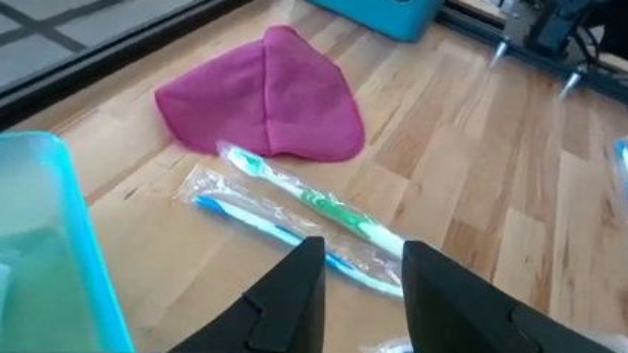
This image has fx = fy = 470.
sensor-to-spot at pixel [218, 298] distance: 285 mm.
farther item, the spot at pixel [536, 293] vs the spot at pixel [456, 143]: The spot at pixel [456, 143].
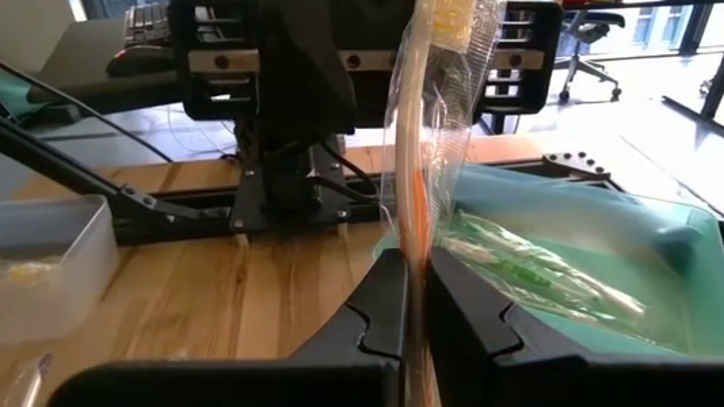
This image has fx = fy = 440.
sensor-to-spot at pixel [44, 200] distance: 426 mm.
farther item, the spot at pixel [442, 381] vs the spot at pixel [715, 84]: The spot at pixel [715, 84].
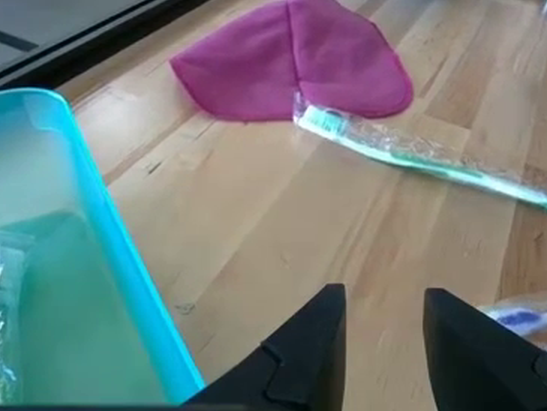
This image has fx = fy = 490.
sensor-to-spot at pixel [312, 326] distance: 83 mm.
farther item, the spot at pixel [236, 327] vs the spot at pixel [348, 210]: The spot at pixel [348, 210].
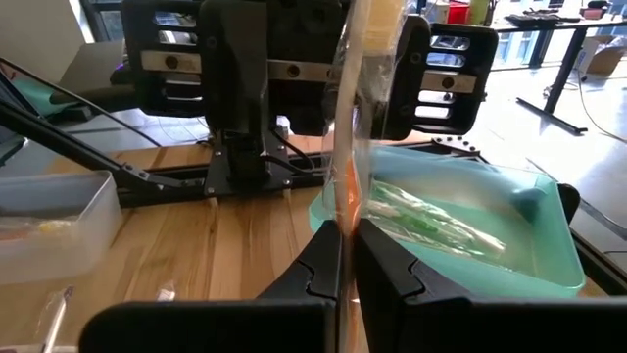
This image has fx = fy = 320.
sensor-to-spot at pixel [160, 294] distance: 312 mm.
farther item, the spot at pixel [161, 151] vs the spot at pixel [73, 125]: The spot at pixel [73, 125].
